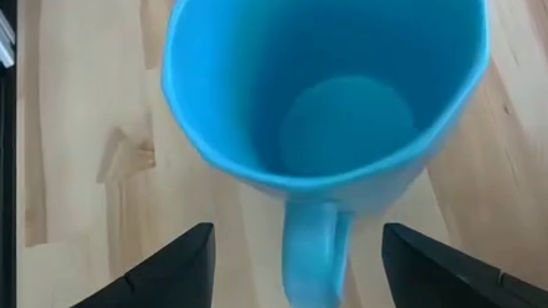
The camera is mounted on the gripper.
Of the surface at column 75, row 121 and the blue mug near column 329, row 67, the shallower in depth is the blue mug near column 329, row 67.
The segment joining the surface at column 537, row 57 and the blue mug near column 329, row 67 has a length of 96 mm.
The segment joining the surface at column 128, row 199 and the surface at column 6, row 70 has a length of 144 mm.
In the comparison between the surface at column 303, row 215 and the surface at column 316, row 14, the closer to the camera is the surface at column 303, row 215.
Relative to the camera, the surface at column 542, row 42 sits at a depth of 186 mm.
In camera coordinates, the surface at column 128, row 199 has a depth of 222 mm.
